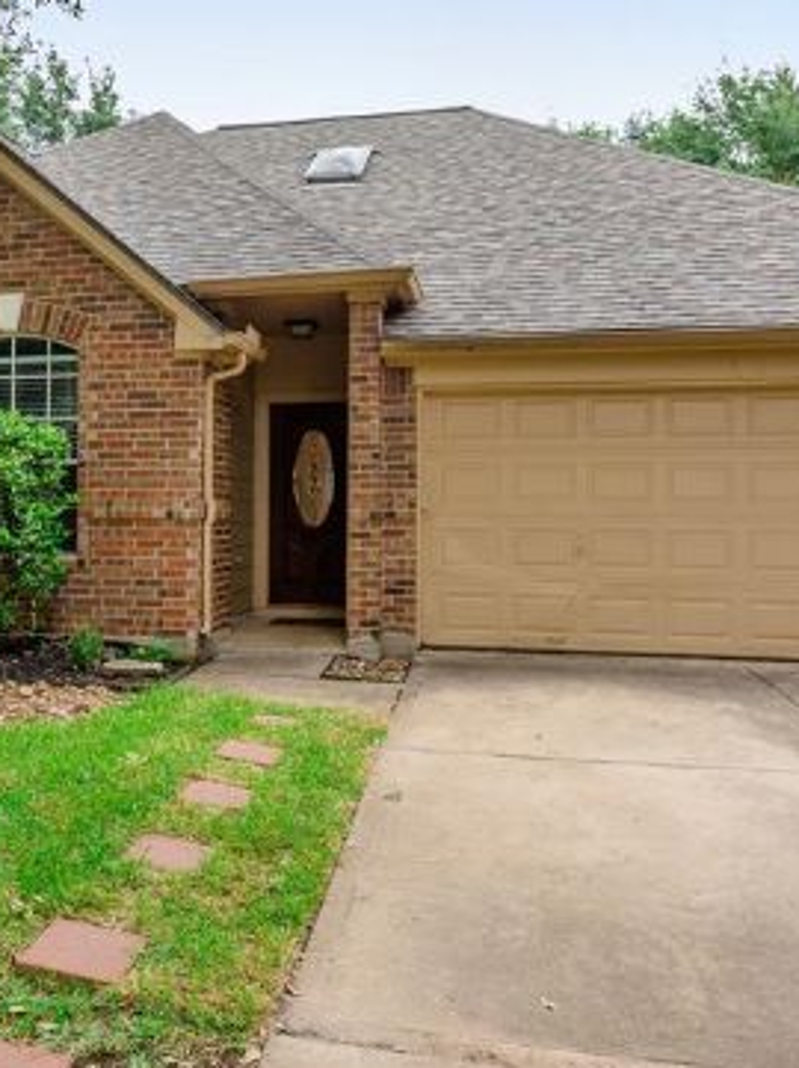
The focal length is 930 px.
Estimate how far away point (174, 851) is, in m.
3.530
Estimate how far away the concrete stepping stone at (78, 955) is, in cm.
277.5
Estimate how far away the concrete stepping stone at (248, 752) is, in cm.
483.8
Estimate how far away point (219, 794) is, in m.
4.160
